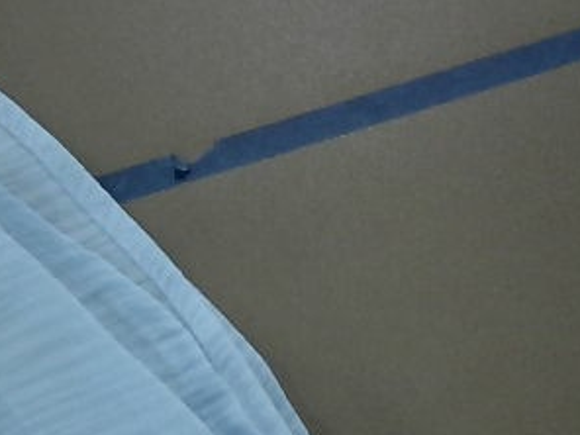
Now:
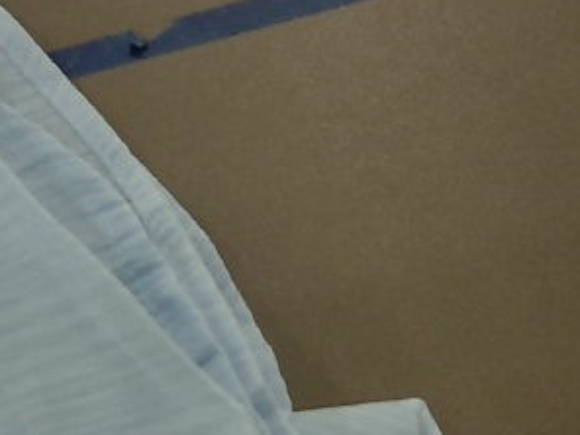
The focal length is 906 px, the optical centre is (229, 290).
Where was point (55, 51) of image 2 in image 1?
[104, 176]
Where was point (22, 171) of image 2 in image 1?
[85, 300]
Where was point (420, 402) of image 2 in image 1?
out of view
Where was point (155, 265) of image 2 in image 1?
[221, 394]
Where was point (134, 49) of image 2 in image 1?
[178, 173]
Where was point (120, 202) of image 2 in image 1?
[181, 330]
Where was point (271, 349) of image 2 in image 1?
out of view
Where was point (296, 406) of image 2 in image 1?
out of view
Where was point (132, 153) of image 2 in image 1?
[186, 279]
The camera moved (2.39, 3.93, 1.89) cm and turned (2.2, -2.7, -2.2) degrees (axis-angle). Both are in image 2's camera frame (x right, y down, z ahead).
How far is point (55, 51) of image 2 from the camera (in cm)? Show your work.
In image 1: (104, 176)
Lens distortion: small
Corrected for the turn = (104, 176) rotated by (-2.2, 2.7, 2.2) degrees = (151, 208)
Shift in y = 208 - 51 = 157 px
Pixels from centre = 208 - 290 = -82 px
Depth = (focal length * move down - pixels from centre * move ahead) / shift = (906 * 3.93 - (-82) * 1.89) / 157 = (3560.58 - (-154.98)) / 157 = 3715.56 / 157 = 23.7 cm
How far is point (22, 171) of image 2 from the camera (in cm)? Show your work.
In image 1: (85, 300)
Lens distortion: small
Corrected for the turn = (85, 300) rotated by (-2.2, 2.7, 2.2) degrees = (127, 330)
Shift in y = 330 - 171 = 159 px
Pixels from centre = 330 - 290 = 40 px
Depth = (focal length * move down - pixels from centre * move ahead) / shift = (906 * 3.93 - 40 * 1.89) / 159 = (3560.58 - 75.6) / 159 = 3484.98 / 159 = 21.9 cm
